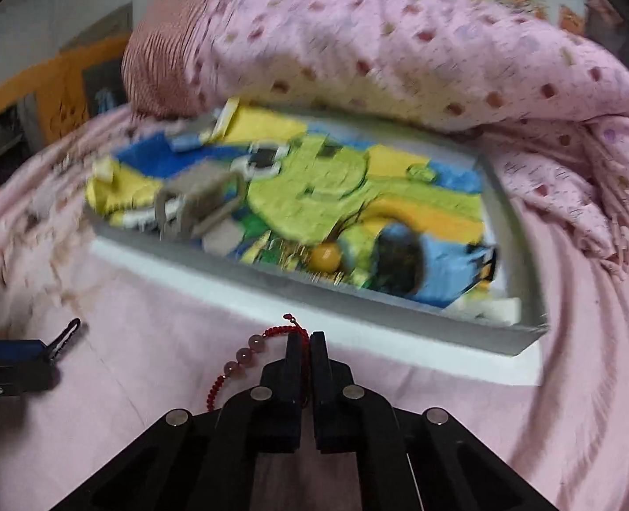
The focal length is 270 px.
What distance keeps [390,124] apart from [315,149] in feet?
0.317

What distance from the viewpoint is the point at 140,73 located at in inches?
12.35

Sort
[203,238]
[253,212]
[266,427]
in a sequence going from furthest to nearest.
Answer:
[253,212] > [203,238] > [266,427]

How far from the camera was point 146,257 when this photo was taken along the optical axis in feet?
0.551

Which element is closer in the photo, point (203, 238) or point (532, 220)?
point (203, 238)

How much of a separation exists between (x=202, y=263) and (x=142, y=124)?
1.346 ft

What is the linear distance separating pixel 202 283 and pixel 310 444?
0.364ft

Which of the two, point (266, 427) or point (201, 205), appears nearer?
point (266, 427)

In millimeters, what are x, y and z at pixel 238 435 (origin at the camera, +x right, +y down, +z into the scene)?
(-19, 46, 56)

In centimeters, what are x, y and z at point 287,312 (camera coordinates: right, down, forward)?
(-1.5, 3.1, 14.7)

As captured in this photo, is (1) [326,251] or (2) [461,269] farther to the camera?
(1) [326,251]

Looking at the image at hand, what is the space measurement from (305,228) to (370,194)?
0.076 meters

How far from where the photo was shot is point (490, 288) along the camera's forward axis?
0.544 feet

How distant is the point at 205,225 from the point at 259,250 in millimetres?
40

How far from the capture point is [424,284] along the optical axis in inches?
4.58

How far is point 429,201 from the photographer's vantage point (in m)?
0.232

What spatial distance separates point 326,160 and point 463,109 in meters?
0.160

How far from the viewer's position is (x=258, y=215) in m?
0.204

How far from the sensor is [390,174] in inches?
10.16

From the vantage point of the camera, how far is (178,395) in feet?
0.344

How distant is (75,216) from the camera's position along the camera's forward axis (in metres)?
0.197

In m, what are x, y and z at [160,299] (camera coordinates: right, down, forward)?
(-0.093, 0.026, 0.144)

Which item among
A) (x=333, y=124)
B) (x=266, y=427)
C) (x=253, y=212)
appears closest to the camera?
(x=266, y=427)
